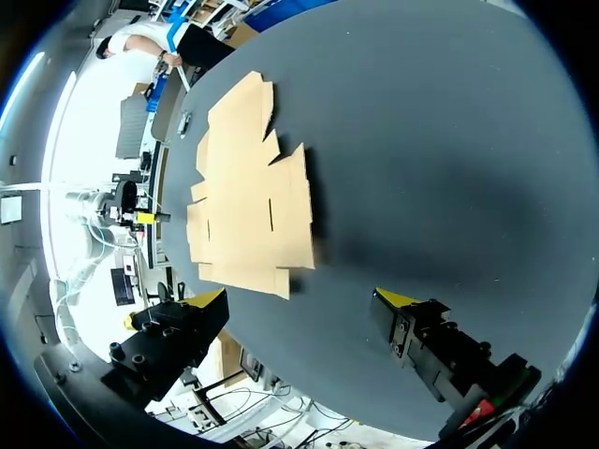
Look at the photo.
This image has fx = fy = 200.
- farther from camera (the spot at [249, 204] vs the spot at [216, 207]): The spot at [216, 207]
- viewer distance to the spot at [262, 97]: 10.9 in
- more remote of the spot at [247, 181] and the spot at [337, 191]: The spot at [247, 181]
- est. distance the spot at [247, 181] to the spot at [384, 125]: 8.4 in
